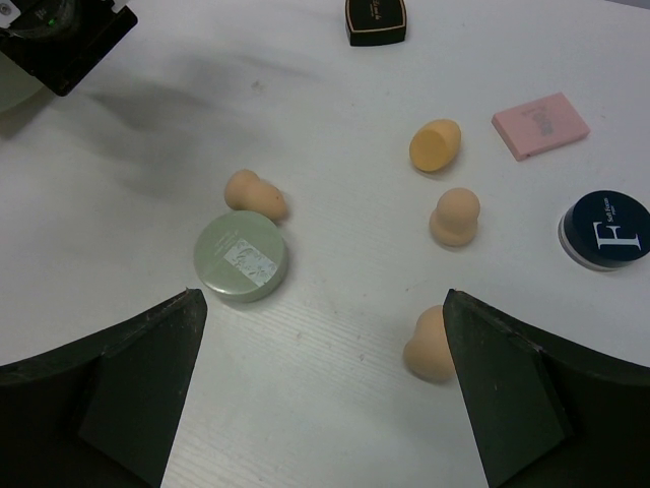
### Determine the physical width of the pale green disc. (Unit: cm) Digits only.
7.8

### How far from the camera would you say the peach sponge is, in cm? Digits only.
34.5

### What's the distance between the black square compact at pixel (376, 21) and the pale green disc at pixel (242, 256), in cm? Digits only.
30.0

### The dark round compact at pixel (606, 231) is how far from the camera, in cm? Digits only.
31.4

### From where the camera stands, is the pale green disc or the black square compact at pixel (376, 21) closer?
pale green disc

